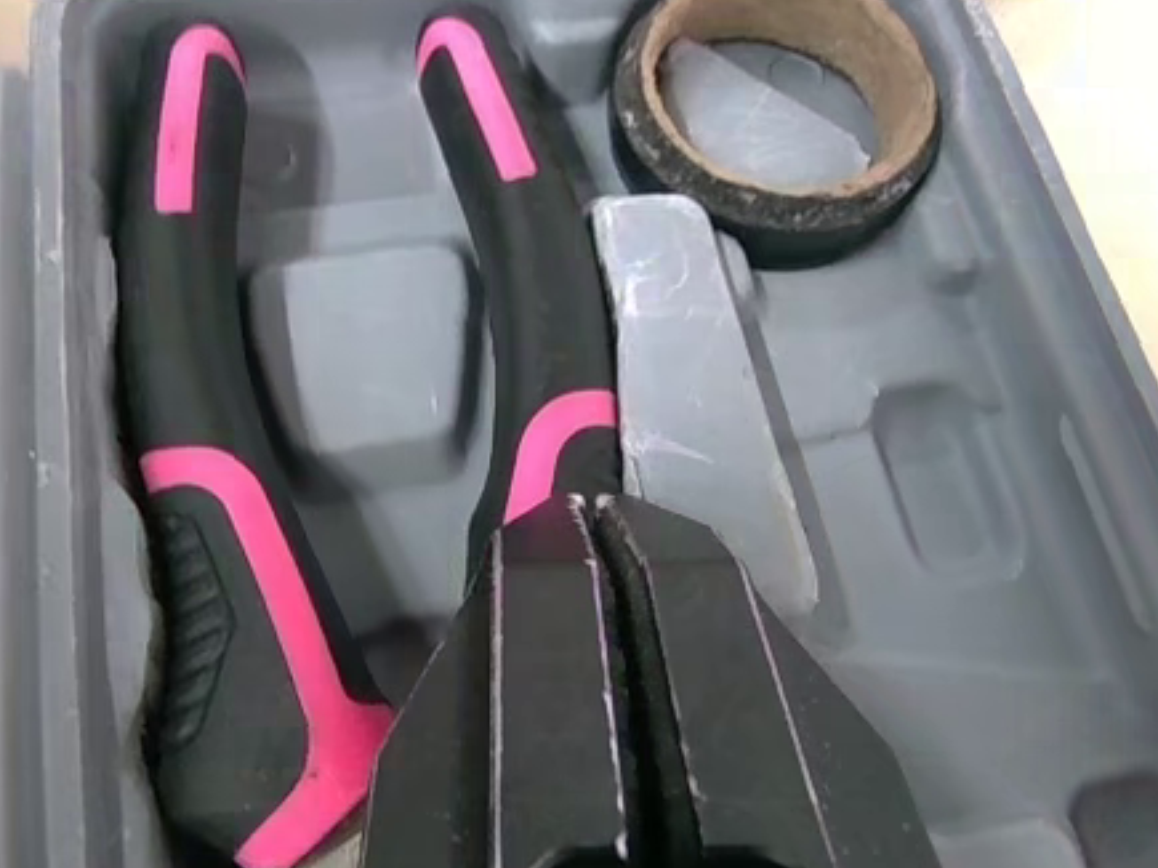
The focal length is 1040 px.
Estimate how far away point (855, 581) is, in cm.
11.0
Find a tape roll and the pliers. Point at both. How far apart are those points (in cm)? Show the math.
Tape roll: at (794, 3), depth ≈ 12.6 cm
Pliers: at (272, 722), depth ≈ 8.7 cm
Offset in the image plane ≈ 9.6 cm
Depth offset = 12.6 - 8.7 = 3.9 cm
Total distance = sqrt(offset in the image plane^2 + depth offset^2) = sqrt(9.6^2 + 3.9^2) = 10.4 cm
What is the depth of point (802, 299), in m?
0.121
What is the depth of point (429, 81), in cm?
12.3
